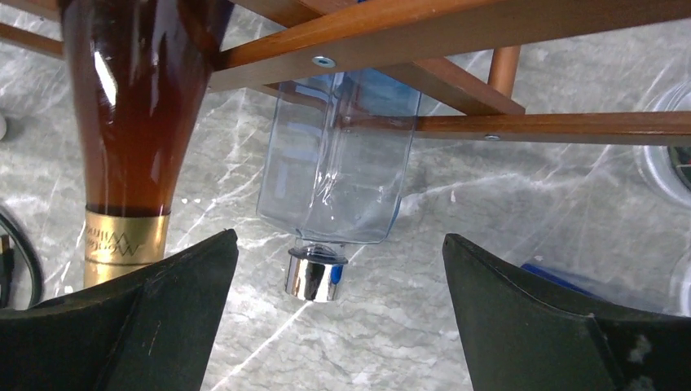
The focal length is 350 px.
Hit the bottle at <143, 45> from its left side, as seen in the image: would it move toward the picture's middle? Yes.
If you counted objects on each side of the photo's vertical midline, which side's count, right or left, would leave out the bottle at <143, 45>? Right.
